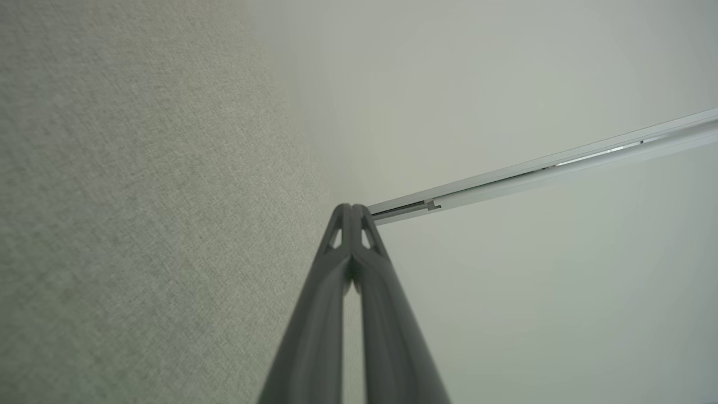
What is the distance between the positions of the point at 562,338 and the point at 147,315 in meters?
0.925

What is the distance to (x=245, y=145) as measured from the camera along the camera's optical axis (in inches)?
9.66

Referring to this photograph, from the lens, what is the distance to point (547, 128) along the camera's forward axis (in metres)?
0.616

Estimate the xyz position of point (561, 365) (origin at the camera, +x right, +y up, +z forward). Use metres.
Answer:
(0.549, -0.469, 0.718)

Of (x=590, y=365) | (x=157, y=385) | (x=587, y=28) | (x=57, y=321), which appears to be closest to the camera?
(x=57, y=321)

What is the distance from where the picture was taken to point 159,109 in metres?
0.174

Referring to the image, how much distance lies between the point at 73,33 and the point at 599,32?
0.775m

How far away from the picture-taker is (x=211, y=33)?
0.254 metres

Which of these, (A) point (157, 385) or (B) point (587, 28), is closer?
(A) point (157, 385)

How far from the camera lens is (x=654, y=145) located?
0.587 meters

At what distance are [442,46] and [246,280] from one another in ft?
1.967

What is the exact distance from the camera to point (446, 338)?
0.926 meters

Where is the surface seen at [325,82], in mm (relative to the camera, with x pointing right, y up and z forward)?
(-80, 268, 661)

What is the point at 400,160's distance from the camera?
71.0 cm

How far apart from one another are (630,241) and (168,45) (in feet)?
3.075

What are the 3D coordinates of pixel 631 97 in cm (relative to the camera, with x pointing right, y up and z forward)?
(58.1, 20.4, 55.8)

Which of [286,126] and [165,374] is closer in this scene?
[165,374]

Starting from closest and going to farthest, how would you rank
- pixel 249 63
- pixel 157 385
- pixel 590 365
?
pixel 157 385 < pixel 249 63 < pixel 590 365

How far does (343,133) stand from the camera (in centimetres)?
70.5

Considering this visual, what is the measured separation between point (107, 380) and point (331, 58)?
0.658 metres

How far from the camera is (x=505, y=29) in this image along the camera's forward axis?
54.9 cm

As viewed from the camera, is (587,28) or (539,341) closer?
(587,28)

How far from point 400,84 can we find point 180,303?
0.607 m
